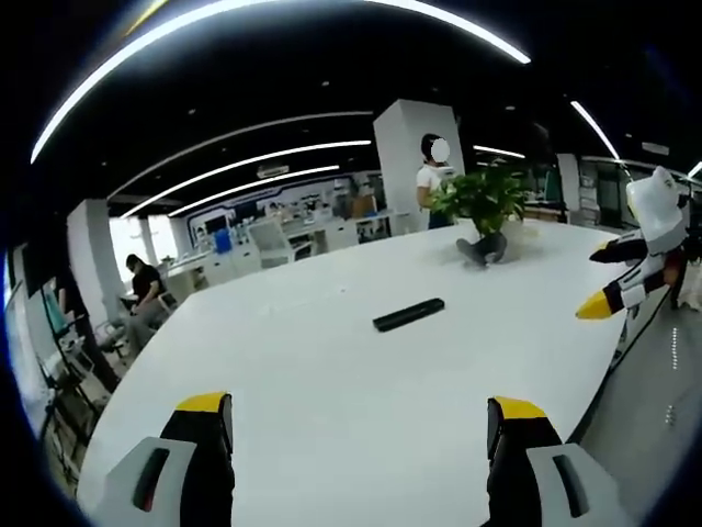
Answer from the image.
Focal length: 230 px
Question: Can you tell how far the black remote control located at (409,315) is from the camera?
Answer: 43.5 centimetres

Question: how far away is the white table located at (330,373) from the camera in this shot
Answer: 32.8 centimetres

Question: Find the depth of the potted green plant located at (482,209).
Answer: 63.7 centimetres

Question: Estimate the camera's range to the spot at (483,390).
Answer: 23.7 centimetres

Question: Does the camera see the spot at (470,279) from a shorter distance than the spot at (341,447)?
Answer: no

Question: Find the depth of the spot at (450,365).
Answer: 29.6 centimetres

